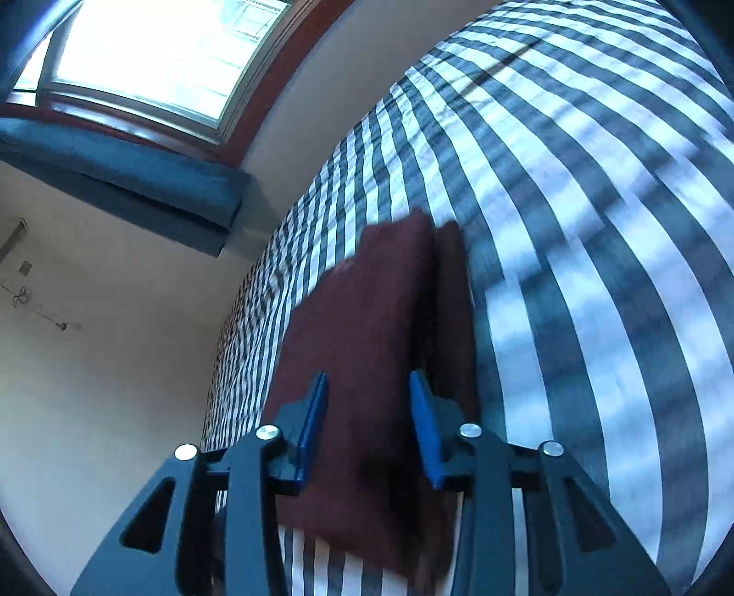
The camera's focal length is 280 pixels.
Query: What's the depth of the spot at pixel x=401, y=226 in this frame?
Result: 7.7 inches
Query: Guess how far the spot at pixel x=569, y=462 is from the lens.
Result: 2.2 inches
Query: distance from camera to the spot at pixel x=271, y=186?
Result: 29.4 inches
Query: Depth of the spot at pixel x=571, y=499 from the viewer?
Result: 1.8 inches
Query: How far off is the spot at pixel x=409, y=149 from the spot at pixel x=271, y=186?
Result: 24.0 inches
Query: Now determine: the spot at pixel x=409, y=149 or the spot at pixel x=447, y=471, which is farther from the camera?
Result: the spot at pixel x=409, y=149
Query: what's the real distance the spot at pixel x=401, y=226 to the spot at pixel x=571, y=499
Result: 7.3 inches
Query: Where along the depth axis is the spot at pixel x=241, y=352, counting from the camera?
Result: 25.5 inches
